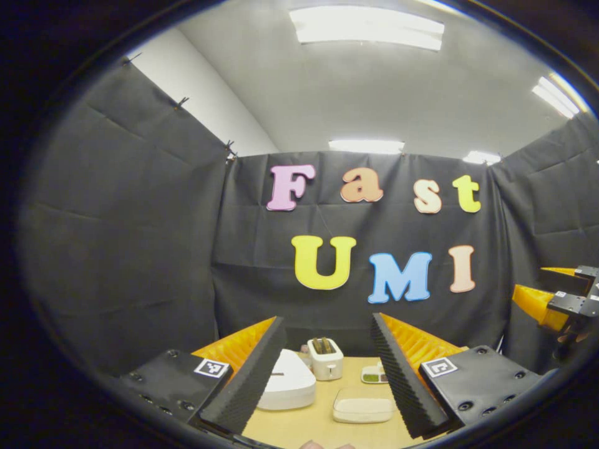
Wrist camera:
Prompt: Does the surface at <356, 89> or the surface at <340, 156> sit farther from the camera?
[1] the surface at <356, 89>
[2] the surface at <340, 156>
Response: 1

Prompt: Which object has the greater depth, the surface at <326, 225> or the surface at <368, 130>?
[1] the surface at <326, 225>
[2] the surface at <368, 130>
Response: 2

Prompt: Tell me the distance from the viewpoint to the surface at <491, 292>.
[1] 95.2 centimetres
[2] 57.5 centimetres
Response: 2

Prompt: How far is the surface at <321, 152> beyond the surface at <330, 324> as seen from the camera?
[1] 64.1 centimetres
[2] 6.4 centimetres
[3] 29.7 centimetres
[4] 13.8 centimetres
Response: 3

Prompt: How far do you reckon the surface at <340, 156> is from the surface at <321, 152>?
[1] 25.0 centimetres
[2] 12.7 centimetres
Response: 2

